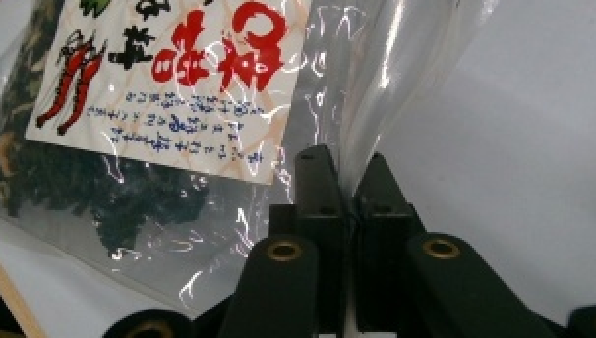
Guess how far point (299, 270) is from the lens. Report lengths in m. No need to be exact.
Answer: 0.07 m
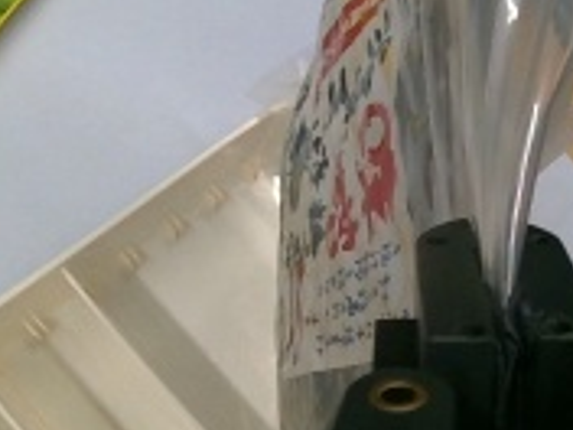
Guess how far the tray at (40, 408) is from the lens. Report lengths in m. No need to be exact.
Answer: 0.34 m
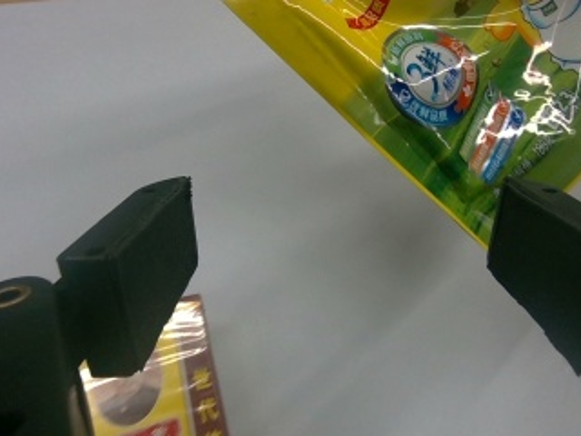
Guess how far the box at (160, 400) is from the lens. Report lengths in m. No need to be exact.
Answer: 0.14 m
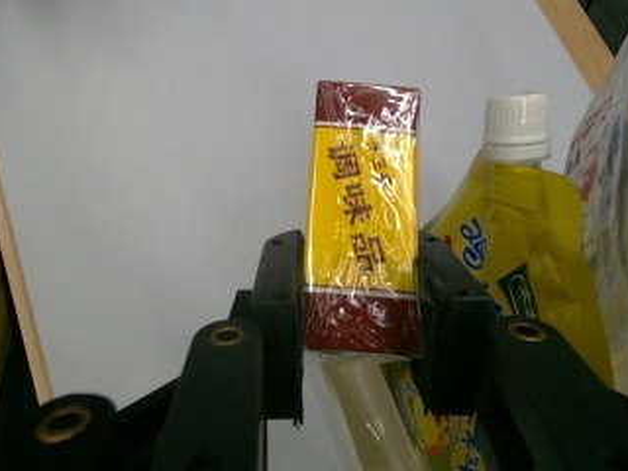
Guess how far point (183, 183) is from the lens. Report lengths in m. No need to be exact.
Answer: 0.32 m
